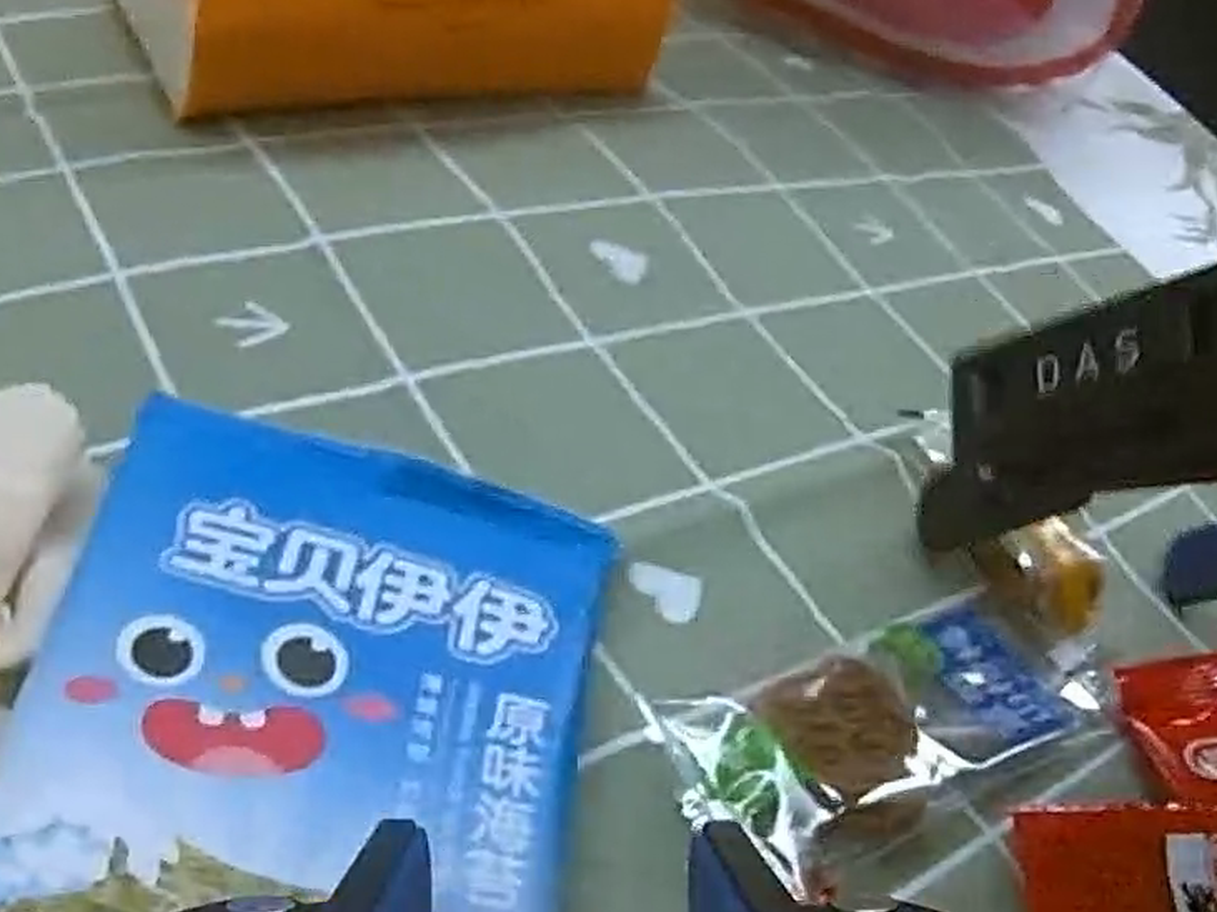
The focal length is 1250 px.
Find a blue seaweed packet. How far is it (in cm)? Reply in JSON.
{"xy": [297, 641], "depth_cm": 19.3}
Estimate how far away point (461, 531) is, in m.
0.220
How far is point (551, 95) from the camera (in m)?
0.367
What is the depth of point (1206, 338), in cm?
15.9
